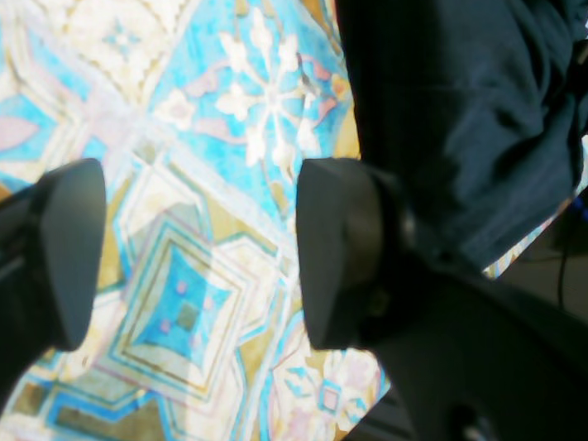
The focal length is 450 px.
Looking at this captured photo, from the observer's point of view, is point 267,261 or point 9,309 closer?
point 9,309

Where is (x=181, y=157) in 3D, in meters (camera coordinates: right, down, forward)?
(-0.038, -0.021, 0.144)

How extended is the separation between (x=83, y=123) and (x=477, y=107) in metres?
0.176

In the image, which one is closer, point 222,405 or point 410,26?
point 222,405

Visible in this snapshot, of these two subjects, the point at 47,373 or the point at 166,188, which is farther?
the point at 166,188

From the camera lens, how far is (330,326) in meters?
0.093

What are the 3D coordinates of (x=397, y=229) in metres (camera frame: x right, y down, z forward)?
(0.018, 0.002, 0.084)

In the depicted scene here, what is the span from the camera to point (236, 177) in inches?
6.41

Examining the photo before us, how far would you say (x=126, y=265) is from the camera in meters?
0.129

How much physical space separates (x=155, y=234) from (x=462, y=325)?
9.4 cm

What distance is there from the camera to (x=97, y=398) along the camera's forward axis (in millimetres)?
121

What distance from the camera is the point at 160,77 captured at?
0.138 metres

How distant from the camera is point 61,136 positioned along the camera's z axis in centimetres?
11.4

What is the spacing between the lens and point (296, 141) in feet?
0.620

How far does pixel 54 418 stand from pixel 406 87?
0.622ft

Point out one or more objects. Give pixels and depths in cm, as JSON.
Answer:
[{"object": "t-shirt", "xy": [448, 79], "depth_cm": 20.8}]

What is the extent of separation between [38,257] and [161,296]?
0.228ft

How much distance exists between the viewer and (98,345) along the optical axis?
12.2 centimetres
